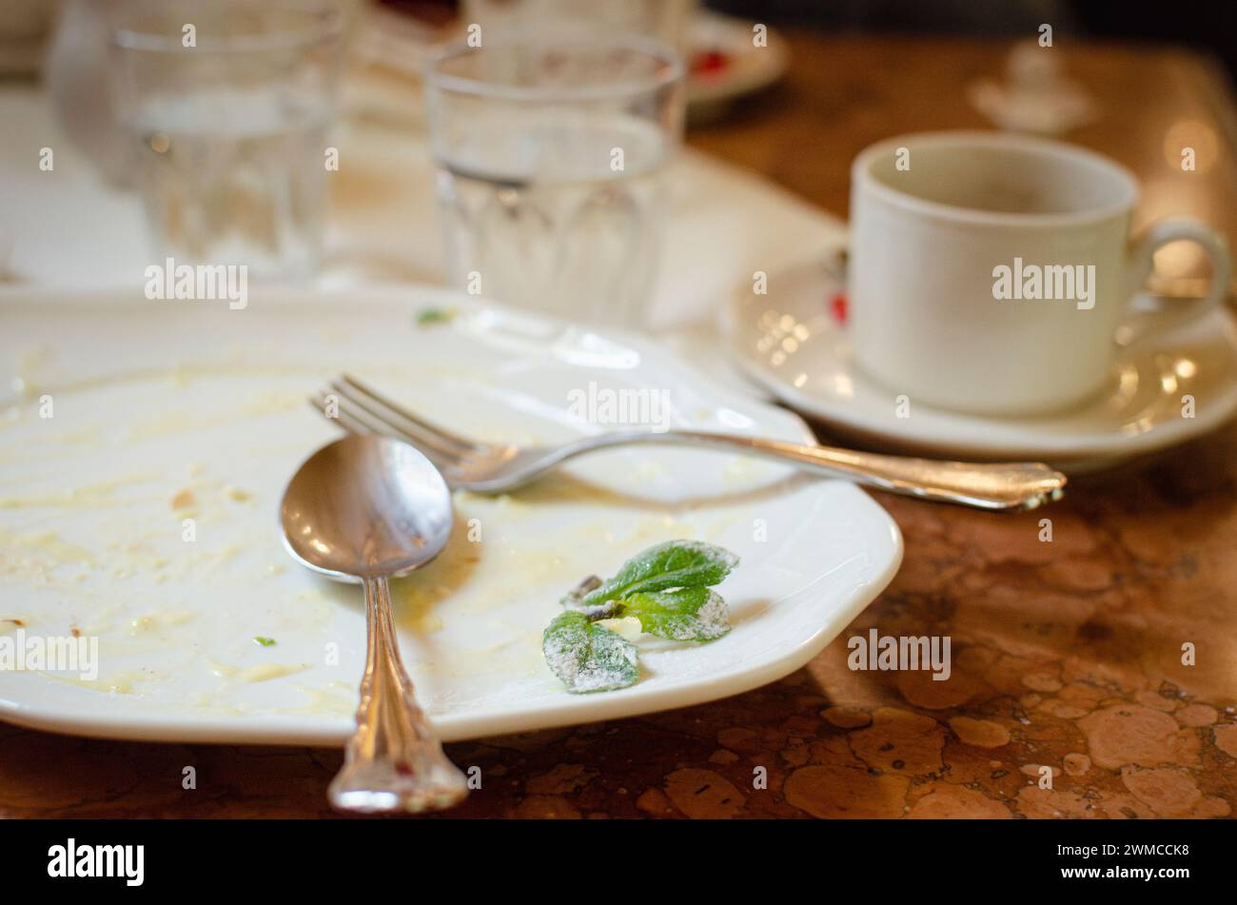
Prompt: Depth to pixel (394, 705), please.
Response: Somewhere near 37.5 cm.

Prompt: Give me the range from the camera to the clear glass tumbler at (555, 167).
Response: About 60.4 cm from the camera.

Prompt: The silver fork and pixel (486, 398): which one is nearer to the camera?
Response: Closer: the silver fork

